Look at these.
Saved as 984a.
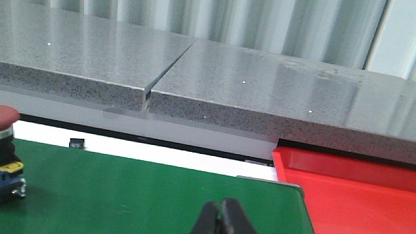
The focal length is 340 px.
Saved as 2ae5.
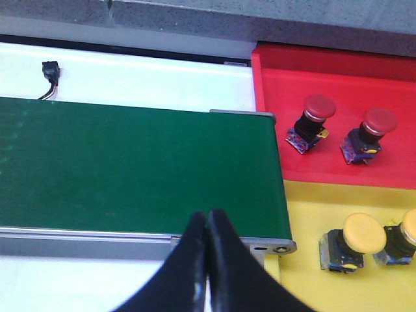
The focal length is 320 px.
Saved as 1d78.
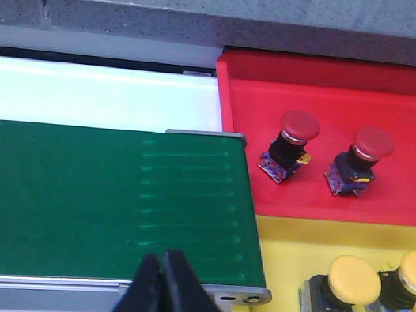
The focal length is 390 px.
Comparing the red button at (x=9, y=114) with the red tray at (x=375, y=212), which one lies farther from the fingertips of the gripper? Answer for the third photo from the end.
The red tray.
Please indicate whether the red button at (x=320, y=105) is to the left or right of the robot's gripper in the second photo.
Right.
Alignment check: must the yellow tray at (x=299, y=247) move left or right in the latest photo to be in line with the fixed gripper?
Left.
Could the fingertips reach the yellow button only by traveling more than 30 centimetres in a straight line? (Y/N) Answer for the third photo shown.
N.
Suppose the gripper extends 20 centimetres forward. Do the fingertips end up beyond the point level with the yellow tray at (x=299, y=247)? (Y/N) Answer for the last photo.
N.
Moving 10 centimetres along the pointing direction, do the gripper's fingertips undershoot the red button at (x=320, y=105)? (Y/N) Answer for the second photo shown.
Y.
